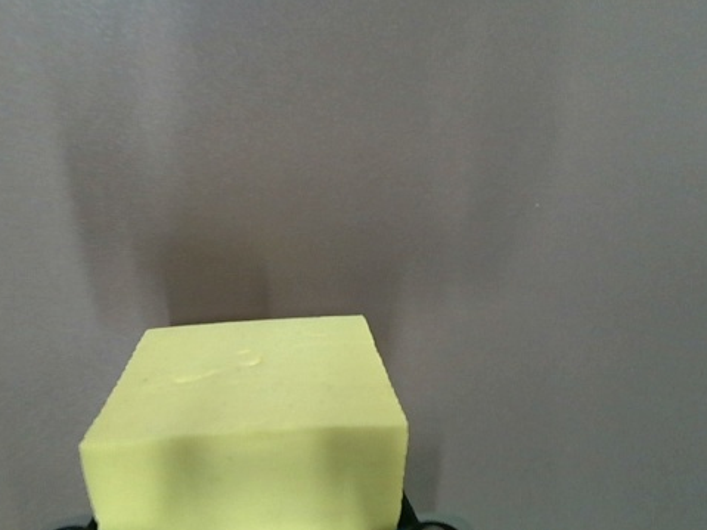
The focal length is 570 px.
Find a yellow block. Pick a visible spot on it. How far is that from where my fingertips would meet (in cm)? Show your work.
Where the fingertips would meet: at (262, 479), depth ≈ 16.4 cm
Yellow block: at (242, 452), depth ≈ 10.4 cm
Ahead = object depth − fingertip depth = 10.4 − 16.4 = -6.0 cm
Right of the fingertips ≈ 0.0 cm
Down from the fingertips ≈ -2.7 cm
Total distance = √(ahead² + right² + down²) = √((-6.0)² + 0.0² + (-2.7)²) = 6.6 cm
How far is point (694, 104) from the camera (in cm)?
17.6
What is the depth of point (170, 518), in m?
0.107
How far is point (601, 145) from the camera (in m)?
0.177
